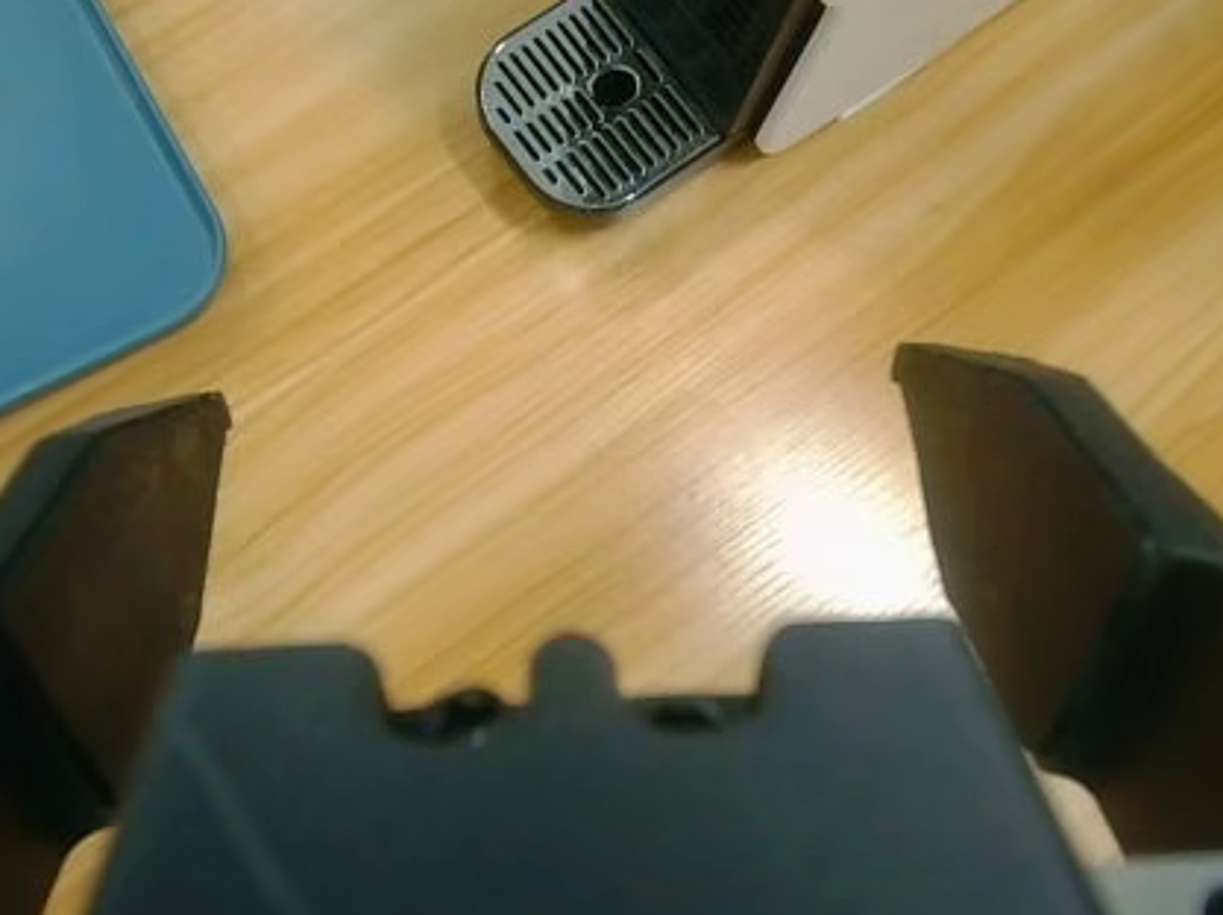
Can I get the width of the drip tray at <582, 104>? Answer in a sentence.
Side to side, the width of the drip tray at <582, 104> is about 72 mm.

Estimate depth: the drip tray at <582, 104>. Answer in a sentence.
From the viewpoint of this photo, the drip tray at <582, 104> is 345 mm away.

